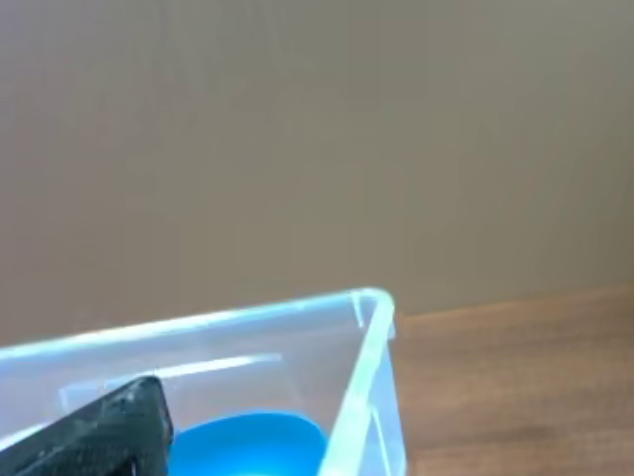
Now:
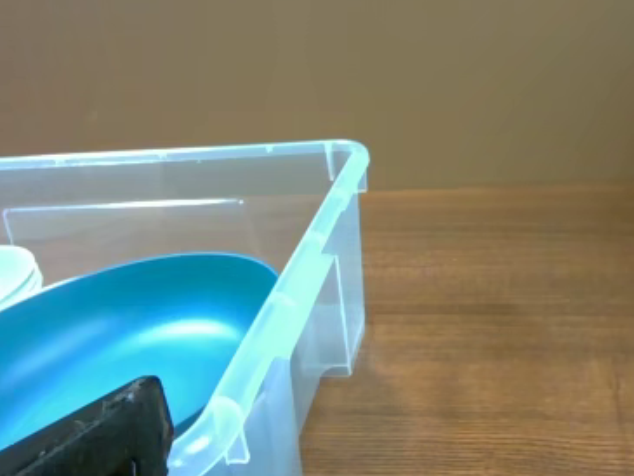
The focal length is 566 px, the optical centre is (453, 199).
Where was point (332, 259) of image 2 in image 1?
[371, 411]
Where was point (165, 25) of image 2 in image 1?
[196, 189]
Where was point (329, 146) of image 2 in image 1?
[355, 298]
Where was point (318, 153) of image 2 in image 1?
[346, 305]
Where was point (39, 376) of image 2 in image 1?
out of view
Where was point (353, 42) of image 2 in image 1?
[366, 184]
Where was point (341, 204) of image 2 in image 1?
[374, 363]
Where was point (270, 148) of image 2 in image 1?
[302, 304]
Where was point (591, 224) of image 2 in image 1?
[612, 330]
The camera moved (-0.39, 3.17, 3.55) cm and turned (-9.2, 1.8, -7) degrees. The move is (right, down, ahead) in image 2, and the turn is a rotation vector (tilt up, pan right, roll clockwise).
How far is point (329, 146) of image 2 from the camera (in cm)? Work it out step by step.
Same point in image 1: (355, 298)
Lens distortion: small
Without the rotation = (355, 298) rotated by (9.2, -1.8, 7) degrees = (332, 193)
Parallax in y = 193 - 146 = 47 px
Pixels from centre = 193 - 199 = -6 px
Depth = (focal length * move down - pixels from centre * move ahead) / parallax = (566 * 3.17 - (-6) * 3.55) / 47 = (1794.22 - (-21.3)) / 47 = 1815.52 / 47 = 38.6 cm
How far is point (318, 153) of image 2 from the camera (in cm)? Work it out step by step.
Same point in image 1: (346, 305)
Lens distortion: small
Without the rotation = (346, 305) rotated by (9.2, -1.8, 7) degrees = (323, 199)
Parallax in y = 199 - 153 = 46 px
Pixels from centre = 199 - 199 = 0 px
Depth = (focal length * move down - pixels from centre * move ahead) / parallax = (566 * 3.17 - 0 * 3.55) / 46 = (1794.22 - 0) / 46 = 1794.22 / 46 = 39.0 cm
